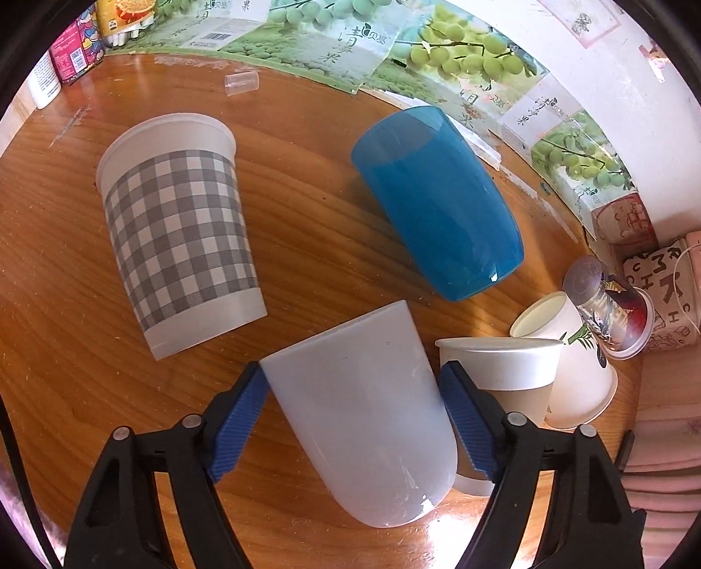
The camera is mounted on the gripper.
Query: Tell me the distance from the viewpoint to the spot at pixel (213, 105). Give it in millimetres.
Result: Depth: 153 mm.
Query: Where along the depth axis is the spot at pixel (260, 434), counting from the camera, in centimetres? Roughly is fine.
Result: 12 cm.
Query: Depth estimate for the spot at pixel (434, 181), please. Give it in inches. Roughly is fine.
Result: Roughly 5 in from the viewpoint.
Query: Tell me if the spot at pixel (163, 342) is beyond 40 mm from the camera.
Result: yes
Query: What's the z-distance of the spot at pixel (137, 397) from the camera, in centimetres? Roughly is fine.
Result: Approximately 10 cm.
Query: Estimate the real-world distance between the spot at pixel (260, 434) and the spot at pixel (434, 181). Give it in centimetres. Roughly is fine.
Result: About 15 cm.
